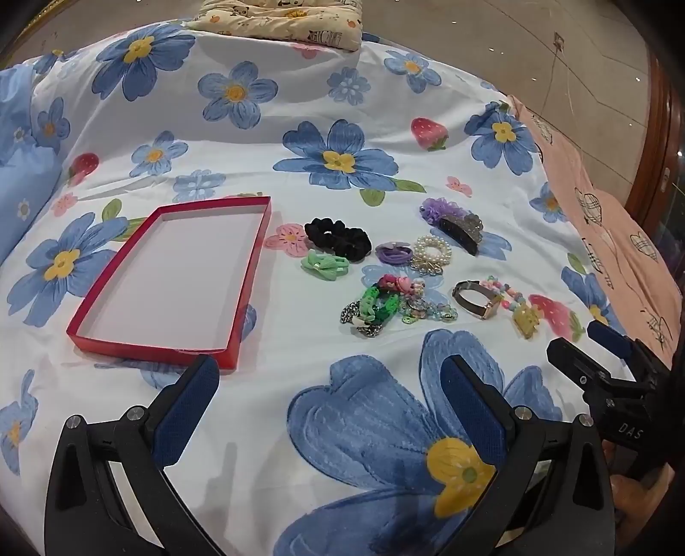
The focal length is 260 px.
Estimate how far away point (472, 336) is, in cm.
23.4
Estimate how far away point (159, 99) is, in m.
0.39
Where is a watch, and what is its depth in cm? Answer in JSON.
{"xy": [478, 297], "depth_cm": 29.8}
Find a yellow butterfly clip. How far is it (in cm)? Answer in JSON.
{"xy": [529, 319], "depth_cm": 25.1}
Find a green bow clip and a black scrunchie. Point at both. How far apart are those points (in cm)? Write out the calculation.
Green bow clip: at (323, 265), depth: about 30.4 cm
Black scrunchie: at (338, 238), depth: about 33.7 cm
Difference in the image plane: about 4.2 cm
Depth difference = 33.7 - 30.4 = 3.3 cm
Distance = sqrt(difference in the image plane^2 + depth difference^2) = sqrt(4.2^2 + 3.3^2) = 5.3 cm
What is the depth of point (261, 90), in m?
0.47
